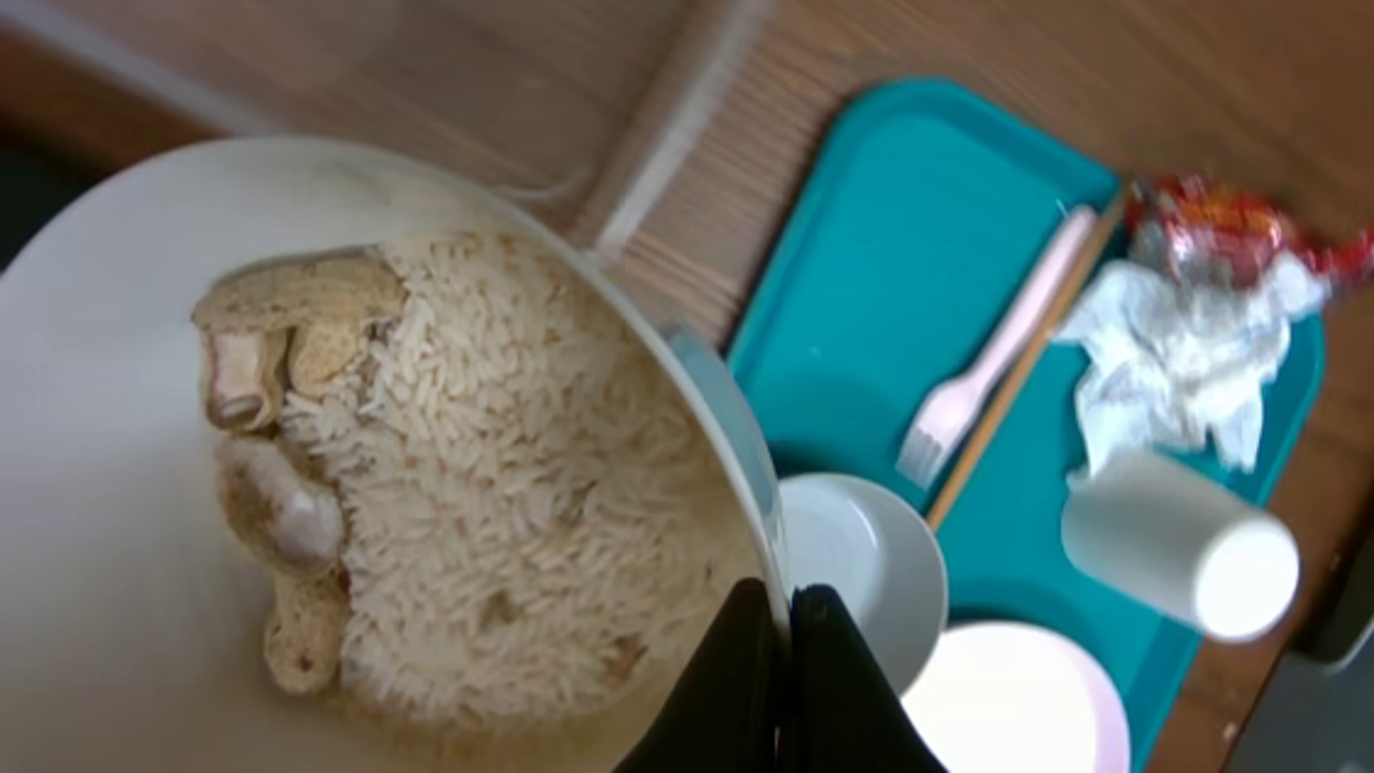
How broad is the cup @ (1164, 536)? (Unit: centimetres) 6.2 centimetres.
